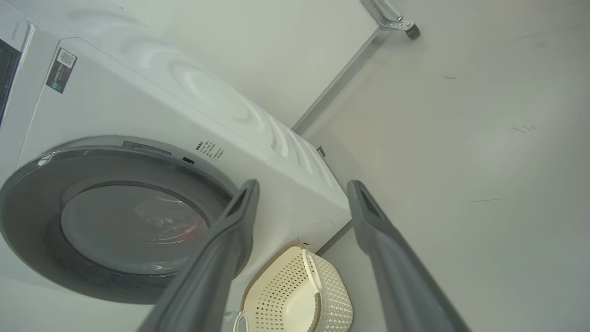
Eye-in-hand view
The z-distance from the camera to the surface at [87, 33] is 0.37 m.
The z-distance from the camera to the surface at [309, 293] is 0.64 m.
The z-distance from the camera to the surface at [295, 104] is 1.04 m.
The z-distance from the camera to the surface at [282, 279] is 0.65 m.
